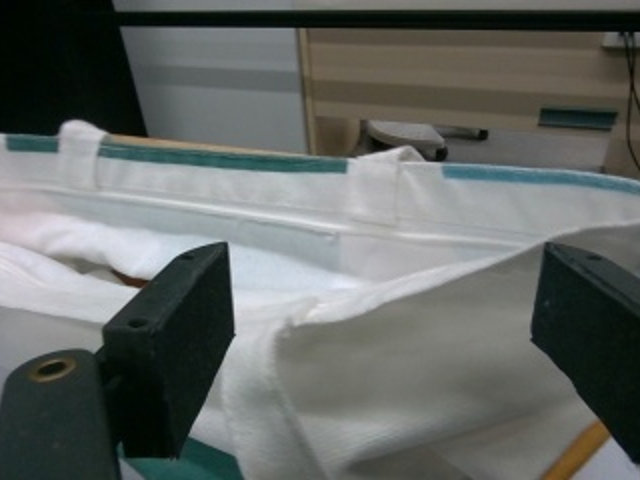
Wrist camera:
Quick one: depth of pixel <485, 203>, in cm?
18.0 centimetres

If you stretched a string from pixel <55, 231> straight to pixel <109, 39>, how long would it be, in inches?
54.4 inches

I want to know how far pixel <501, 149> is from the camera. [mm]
2012 millimetres

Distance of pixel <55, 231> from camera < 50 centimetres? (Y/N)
Y

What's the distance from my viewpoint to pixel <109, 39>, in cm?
139.2 centimetres

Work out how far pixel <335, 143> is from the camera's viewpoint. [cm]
188.0 centimetres

